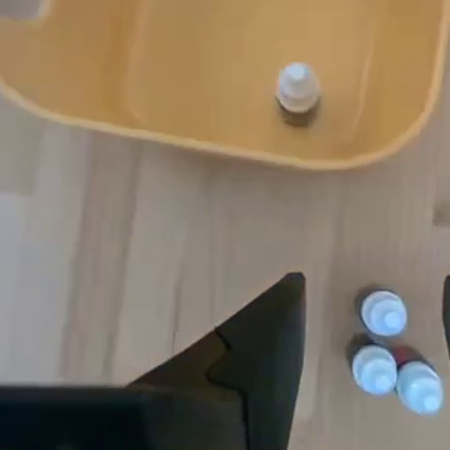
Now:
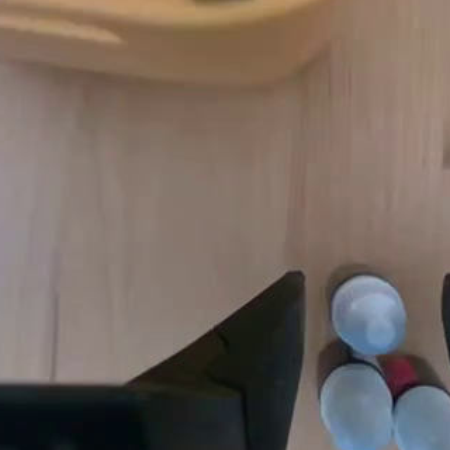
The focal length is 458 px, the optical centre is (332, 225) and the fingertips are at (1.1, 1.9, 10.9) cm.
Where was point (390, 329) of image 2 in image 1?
[398, 323]
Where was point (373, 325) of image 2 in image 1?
[387, 321]
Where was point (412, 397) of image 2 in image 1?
[410, 367]
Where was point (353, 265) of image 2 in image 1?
[375, 284]
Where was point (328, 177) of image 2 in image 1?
[359, 228]
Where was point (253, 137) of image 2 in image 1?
[311, 202]
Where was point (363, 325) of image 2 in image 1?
[381, 320]
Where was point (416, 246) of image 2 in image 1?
[416, 273]
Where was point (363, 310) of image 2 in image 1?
[380, 311]
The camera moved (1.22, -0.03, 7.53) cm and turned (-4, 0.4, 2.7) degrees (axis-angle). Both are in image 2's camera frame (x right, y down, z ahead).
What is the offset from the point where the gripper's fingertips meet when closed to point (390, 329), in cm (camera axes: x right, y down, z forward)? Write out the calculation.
Match in image 1: (398, 323)
Lens distortion: small
Without the rotation = (398, 323) rotated by (4, -0.4, -2.7) degrees = (398, 287)
Disparity in y = 287 - 329 = -42 px
Pixels from centre = 287 - 225 = 62 px
Depth = (focal length × move down - pixels from centre × move ahead) / disparity = (458 × (-0.03) - 62 × 7.53) / (-42) = (-13.74 - 466.86) / (-42) = -480.6 / (-42) = 11.4 cm
Right of the camera = (x - centre x) × depth / focal length = (390 - 332) × 11.4 / 458 = 1.4 cm
Down from the camera = (y - centre y) × depth / focal length = (329 - 225) × 11.4 / 458 = 2.6 cm
From the fingertips = (right, down, depth) - fingertips = (1.4, 2.6, 11.4) - (1.1, 1.9, 10.9) = (0.3, 0.7, 0.5) cm
Between the fingers? yes
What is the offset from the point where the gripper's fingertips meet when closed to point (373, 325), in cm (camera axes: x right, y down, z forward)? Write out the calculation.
Match in image 1: (387, 321)
Lens distortion: small
Without the rotation = (387, 321) rotated by (4, -0.4, -2.7) degrees = (387, 285)
Disparity in y = 285 - 325 = -40 px
Pixels from centre = 285 - 225 = 60 px
Depth = (focal length × move down - pixels from centre × move ahead) / disparity = (458 × (-0.03) - 60 × 7.53) / (-40) = (-13.74 - 451.8) / (-40) = -465.54 / (-40) = 11.6 cm
Right of the camera = (x - centre x) × depth / focal length = (373 - 332) × 11.6 / 458 = 1.0 cm
Down from the camera = (y - centre y) × depth / focal length = (325 - 225) × 11.6 / 458 = 2.5 cm
From the fingertips = (right, down, depth) - fingertips = (1.0, 2.5, 11.6) - (1.1, 1.9, 10.9) = (-0.1, 0.6, 0.7) cm
Between the fingers? yes
